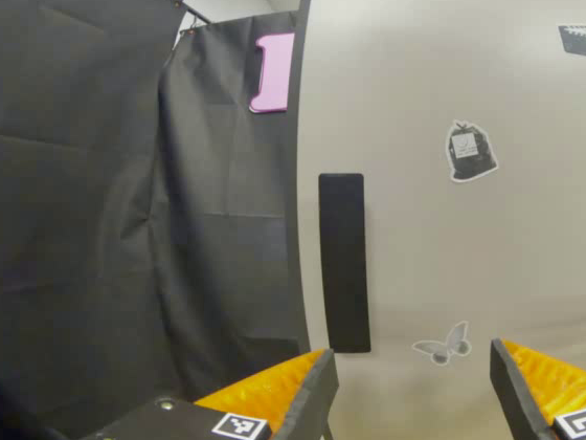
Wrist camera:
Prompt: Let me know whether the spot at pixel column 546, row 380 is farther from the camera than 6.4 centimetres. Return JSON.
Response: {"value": true}

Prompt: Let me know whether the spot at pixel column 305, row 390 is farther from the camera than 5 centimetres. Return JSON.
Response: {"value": true}

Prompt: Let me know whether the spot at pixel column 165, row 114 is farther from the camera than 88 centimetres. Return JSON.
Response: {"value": false}

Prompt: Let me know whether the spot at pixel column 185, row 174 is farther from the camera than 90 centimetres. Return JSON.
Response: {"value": false}

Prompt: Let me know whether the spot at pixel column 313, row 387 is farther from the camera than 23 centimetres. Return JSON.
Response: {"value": false}

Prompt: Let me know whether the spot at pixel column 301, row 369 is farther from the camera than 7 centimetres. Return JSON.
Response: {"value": true}

